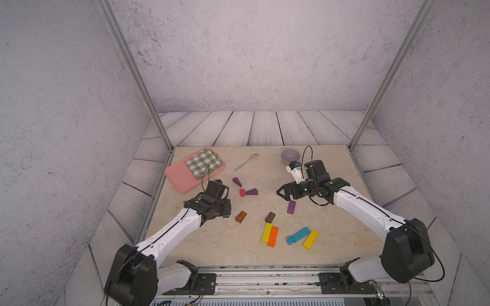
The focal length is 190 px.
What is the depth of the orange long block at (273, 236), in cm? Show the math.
True span ≈ 9.0 cm
Edge pixels: (270, 246), (276, 226)
Span in pixels = √((276 - 270)² + (246 - 226)²) = 21 px
Depth = focal length × true span / span in pixels = 190 × 9.0 / 21 = 81.4 cm
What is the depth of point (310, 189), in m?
0.705
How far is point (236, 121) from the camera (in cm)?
113.4
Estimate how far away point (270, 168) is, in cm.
112.3
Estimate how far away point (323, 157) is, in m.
1.194
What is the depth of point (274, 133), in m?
1.199
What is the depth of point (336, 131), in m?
1.196
